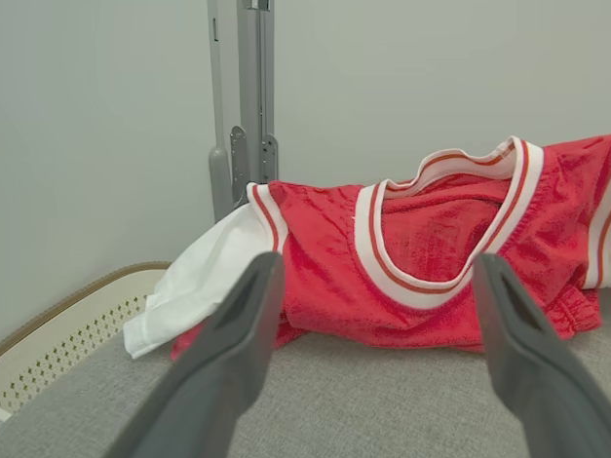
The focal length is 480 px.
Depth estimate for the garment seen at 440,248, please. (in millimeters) 276 millimeters
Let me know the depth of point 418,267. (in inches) 10.7 inches
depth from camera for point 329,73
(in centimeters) 77.5 centimeters
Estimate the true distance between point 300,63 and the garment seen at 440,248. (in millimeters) 595 millimeters
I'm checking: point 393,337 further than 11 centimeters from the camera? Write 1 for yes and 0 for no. 1
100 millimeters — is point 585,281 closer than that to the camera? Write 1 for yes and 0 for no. 0
